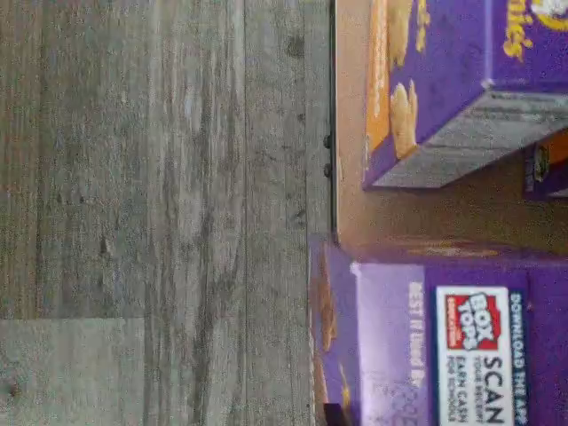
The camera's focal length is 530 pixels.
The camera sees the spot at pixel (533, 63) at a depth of 15.0 cm.
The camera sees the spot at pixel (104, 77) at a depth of 41.8 cm.
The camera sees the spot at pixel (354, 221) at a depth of 34.9 cm.
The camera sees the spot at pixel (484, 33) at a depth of 15.3 cm.
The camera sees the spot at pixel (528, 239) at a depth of 35.1 cm.
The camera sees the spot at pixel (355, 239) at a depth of 34.8 cm.
